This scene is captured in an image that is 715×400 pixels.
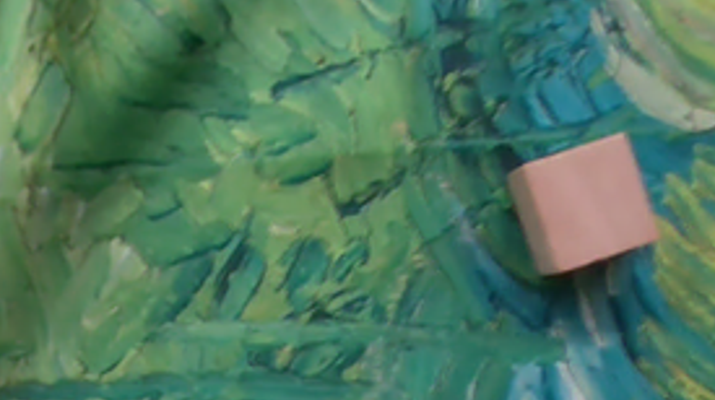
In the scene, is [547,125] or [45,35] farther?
[547,125]

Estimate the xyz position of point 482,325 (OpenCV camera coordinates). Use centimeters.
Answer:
(3.5, 3.6, 33.1)

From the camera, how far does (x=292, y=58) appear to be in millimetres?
339

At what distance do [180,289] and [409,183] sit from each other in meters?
0.071

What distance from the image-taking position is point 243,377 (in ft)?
1.081

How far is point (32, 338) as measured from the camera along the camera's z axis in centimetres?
32.7

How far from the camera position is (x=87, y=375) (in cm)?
33.0

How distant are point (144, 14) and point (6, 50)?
38 millimetres

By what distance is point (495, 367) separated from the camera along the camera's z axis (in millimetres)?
330

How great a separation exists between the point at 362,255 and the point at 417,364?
35 mm

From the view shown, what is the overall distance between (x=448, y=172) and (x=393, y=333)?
48 millimetres

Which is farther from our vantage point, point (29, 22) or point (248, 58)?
point (248, 58)

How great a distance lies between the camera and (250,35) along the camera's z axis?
33.9 centimetres

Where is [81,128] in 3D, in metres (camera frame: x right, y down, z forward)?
(-0.073, -0.019, 0.320)

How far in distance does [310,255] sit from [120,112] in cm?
6.5

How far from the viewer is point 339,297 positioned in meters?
0.332

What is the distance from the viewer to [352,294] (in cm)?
33.2

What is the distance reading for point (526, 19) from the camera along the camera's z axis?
1.110ft

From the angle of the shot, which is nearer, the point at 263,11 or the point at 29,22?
the point at 29,22

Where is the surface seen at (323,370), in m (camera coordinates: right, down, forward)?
(-0.009, 0.048, 0.330)

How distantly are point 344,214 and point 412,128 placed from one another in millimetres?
31
